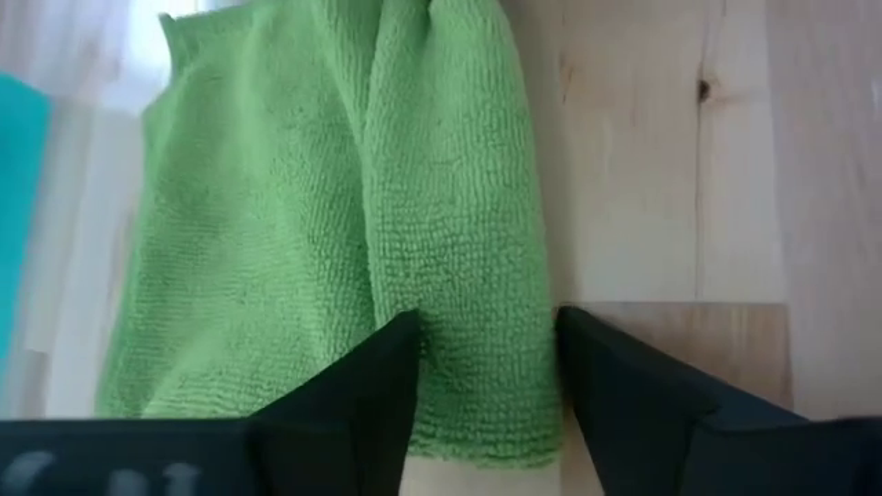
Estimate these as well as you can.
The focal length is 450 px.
In the left-right direction, how far is the sky blue towel @ <22, 101> from the fingers? Report lengths in centimetres.
=> 23.8 to the left
The lime green towel @ <341, 204> on the left side of the tool? True or false?
=> True
how far do the fingers have to go forward to get to the lime green towel @ <341, 204>
Report lengths in centimetres.
=> 3.5
Checking: how far is the sky blue towel @ <22, 101> from my camera right now? Report lengths in centimetres.
=> 23.8
